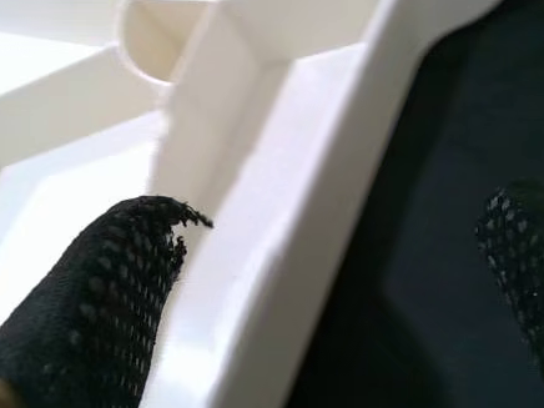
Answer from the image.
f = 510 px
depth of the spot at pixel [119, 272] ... 2.9 inches
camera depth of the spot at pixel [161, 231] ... 3.5 inches
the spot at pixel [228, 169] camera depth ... 7.6 inches
